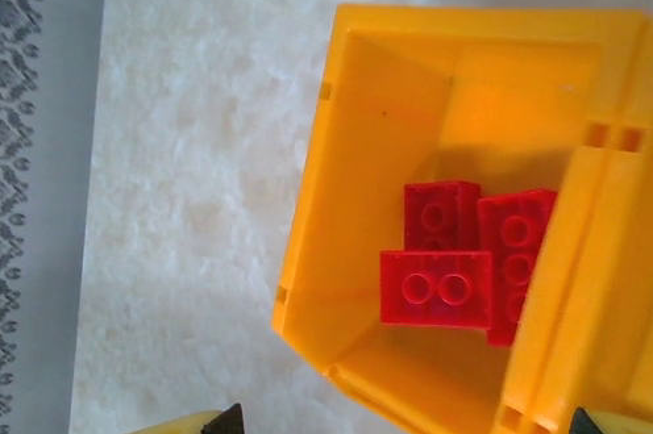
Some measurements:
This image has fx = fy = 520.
(1) How long would the red lego @ column 428, row 288 be if I held it up to a ruler (m)? Format: JSON
Solution: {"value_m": 0.049}
(2) Determine whether the red lego @ column 428, row 288 is narrower than 0.05 metres. Format: JSON
Solution: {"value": true}
(3) What's the distance from my viewpoint to the red lego @ column 428, row 288 (m)? Format: JSON
Solution: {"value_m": 0.220}
